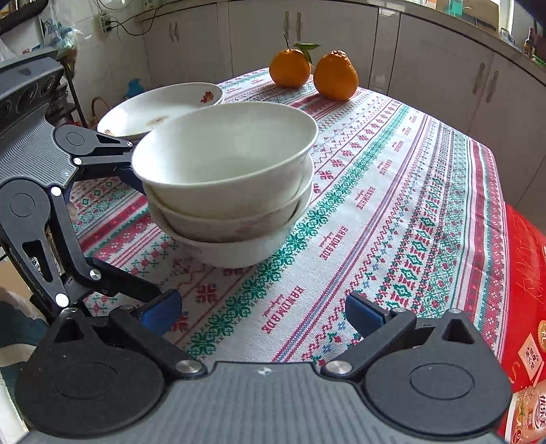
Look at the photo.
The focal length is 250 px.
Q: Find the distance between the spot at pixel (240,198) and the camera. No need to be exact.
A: roughly 4 inches
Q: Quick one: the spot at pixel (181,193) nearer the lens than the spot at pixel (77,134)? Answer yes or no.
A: yes
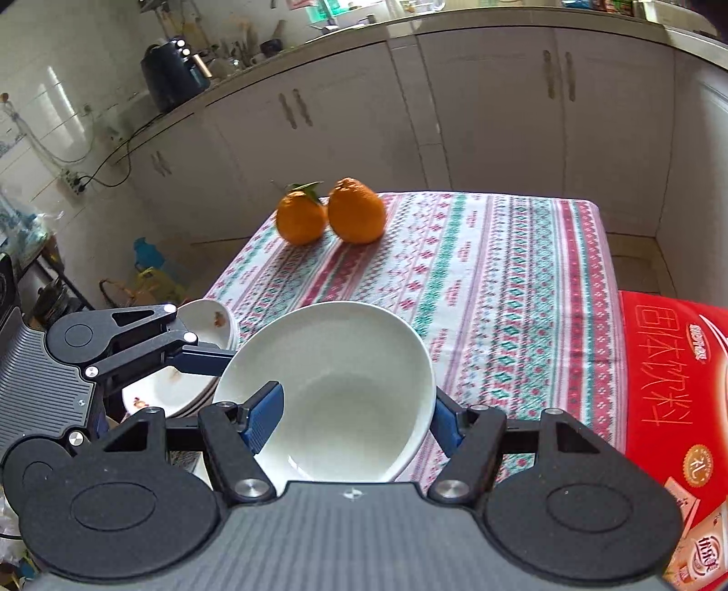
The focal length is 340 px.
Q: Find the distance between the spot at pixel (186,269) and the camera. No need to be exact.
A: roughly 69 inches
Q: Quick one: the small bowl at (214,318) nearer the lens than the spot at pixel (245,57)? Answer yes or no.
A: yes
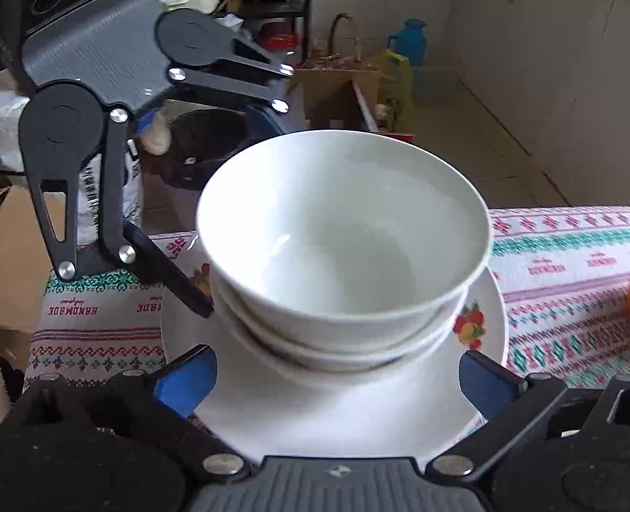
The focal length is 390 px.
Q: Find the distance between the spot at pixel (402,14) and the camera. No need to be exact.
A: roughly 57 inches
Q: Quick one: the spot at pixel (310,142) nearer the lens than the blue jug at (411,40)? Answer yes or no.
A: yes
